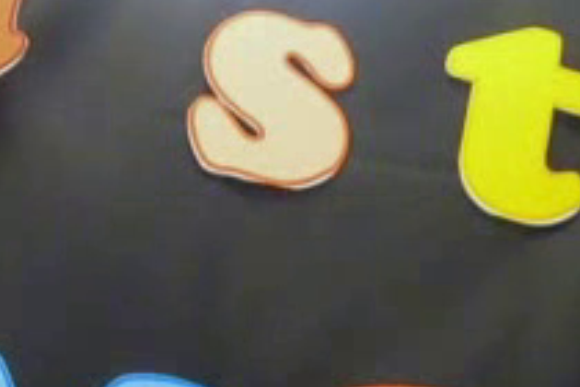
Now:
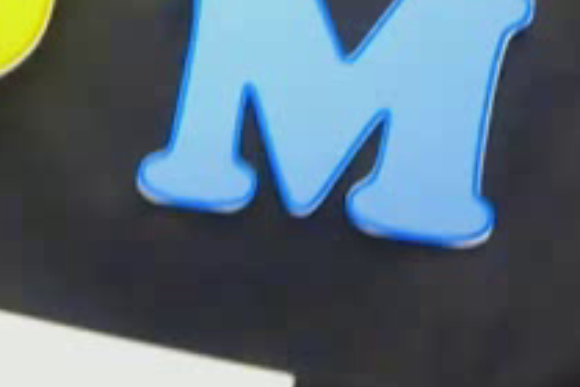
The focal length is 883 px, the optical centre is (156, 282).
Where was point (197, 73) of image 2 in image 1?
out of view
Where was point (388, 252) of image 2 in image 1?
out of view
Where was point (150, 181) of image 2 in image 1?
out of view
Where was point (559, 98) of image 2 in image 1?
out of view
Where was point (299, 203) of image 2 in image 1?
out of view
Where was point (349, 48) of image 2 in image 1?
out of view
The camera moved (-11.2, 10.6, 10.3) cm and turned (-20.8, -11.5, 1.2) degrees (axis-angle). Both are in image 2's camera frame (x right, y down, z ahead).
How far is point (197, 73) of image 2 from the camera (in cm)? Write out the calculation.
Same point in image 1: out of view, so can't triangulate
Depth ≈ 78.1 cm
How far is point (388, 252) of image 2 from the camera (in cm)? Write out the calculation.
Same point in image 1: out of view, so can't triangulate
Depth ≈ 78.5 cm
